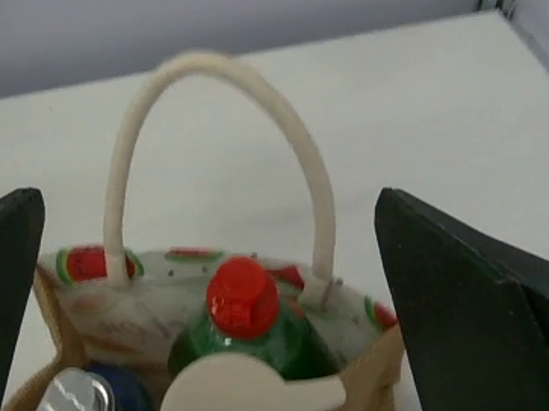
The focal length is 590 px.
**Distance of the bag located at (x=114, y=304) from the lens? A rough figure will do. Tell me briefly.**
Roughly 32 centimeters.

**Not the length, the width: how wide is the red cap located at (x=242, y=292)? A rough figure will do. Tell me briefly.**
Something like 3 centimeters.

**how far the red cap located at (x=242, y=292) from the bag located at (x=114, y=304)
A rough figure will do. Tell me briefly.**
roughly 11 centimeters

